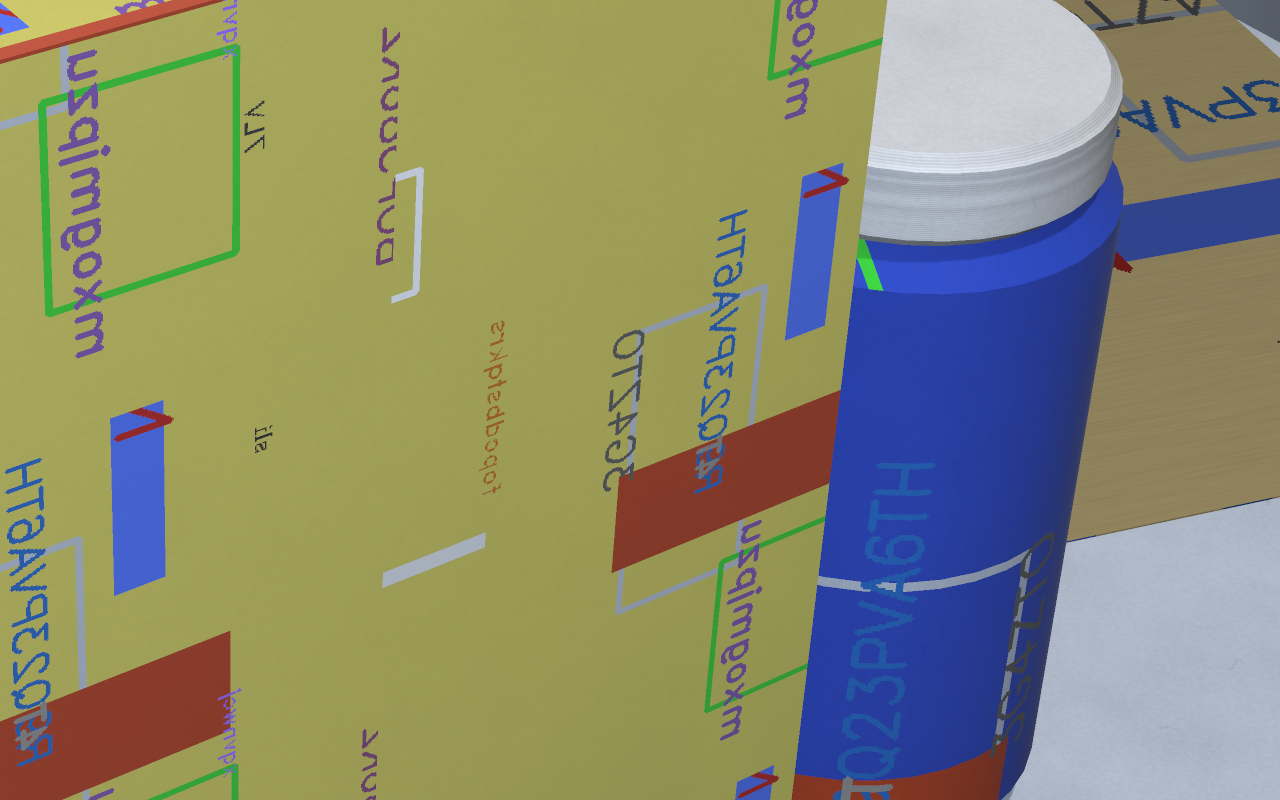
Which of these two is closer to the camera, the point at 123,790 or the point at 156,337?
the point at 156,337

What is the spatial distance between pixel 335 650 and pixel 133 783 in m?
0.028

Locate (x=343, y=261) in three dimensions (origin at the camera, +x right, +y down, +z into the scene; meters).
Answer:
(-0.032, -0.015, 0.380)

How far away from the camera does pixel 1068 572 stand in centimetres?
62.1

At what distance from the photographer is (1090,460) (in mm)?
649

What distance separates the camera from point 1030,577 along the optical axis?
53.2 centimetres

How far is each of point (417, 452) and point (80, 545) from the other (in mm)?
44

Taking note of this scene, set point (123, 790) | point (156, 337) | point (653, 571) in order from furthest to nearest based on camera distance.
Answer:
1. point (653, 571)
2. point (123, 790)
3. point (156, 337)

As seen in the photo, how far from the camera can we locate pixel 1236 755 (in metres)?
0.582

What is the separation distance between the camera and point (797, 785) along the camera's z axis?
541 millimetres

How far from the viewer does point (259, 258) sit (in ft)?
1.220

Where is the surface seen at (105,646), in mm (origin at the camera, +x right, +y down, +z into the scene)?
(-59, 27, 386)

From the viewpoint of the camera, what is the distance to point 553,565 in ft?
1.402

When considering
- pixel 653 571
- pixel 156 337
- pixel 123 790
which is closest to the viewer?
pixel 156 337

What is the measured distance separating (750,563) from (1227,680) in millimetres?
172

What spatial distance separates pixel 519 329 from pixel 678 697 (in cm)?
7.4

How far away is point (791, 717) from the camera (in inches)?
18.69

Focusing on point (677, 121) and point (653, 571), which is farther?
point (653, 571)

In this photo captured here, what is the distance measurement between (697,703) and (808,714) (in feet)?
0.248

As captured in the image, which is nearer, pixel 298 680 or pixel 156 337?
pixel 156 337

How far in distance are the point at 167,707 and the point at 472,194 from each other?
68 millimetres

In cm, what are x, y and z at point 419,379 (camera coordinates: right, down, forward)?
(-2.5, -0.2, 39.6)

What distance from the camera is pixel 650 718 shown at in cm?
45.5
